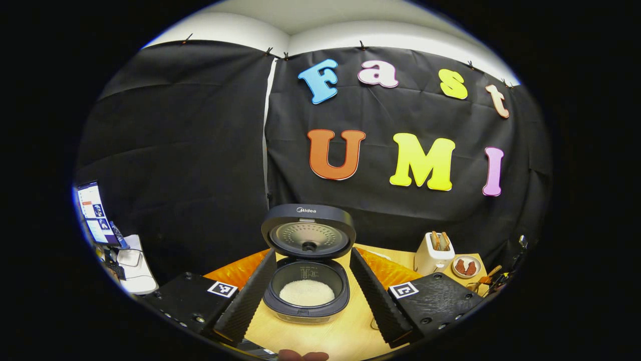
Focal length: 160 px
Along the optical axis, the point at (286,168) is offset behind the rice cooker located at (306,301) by 615 millimeters.
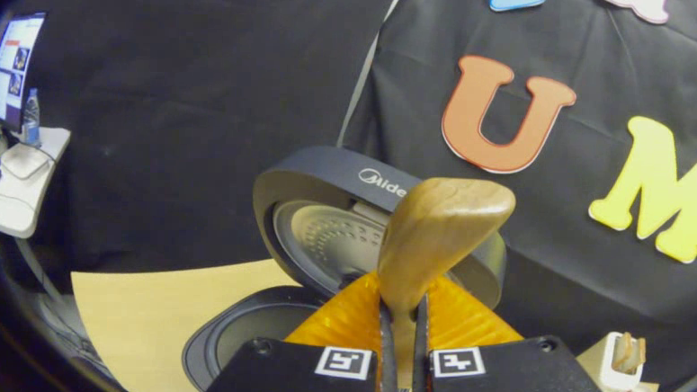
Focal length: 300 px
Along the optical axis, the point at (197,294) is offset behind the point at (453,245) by 361 millimeters.
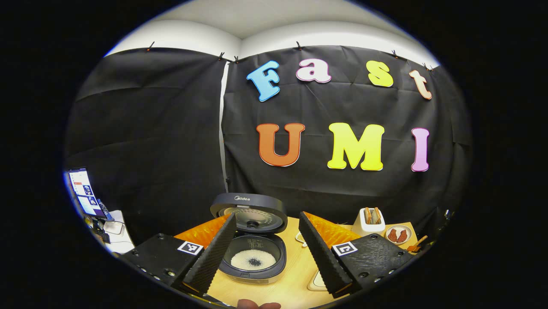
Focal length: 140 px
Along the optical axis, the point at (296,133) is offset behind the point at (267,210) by 539 millimeters.
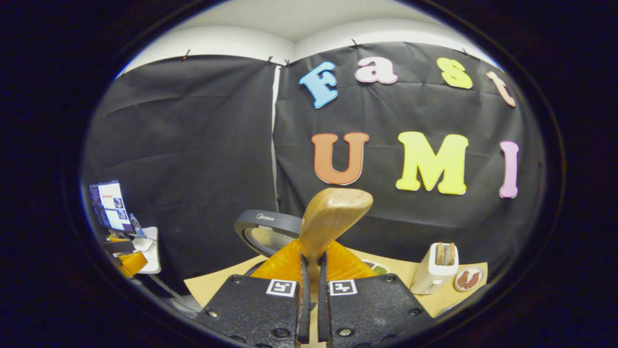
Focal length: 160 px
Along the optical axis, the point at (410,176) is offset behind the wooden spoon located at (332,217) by 558 millimeters.
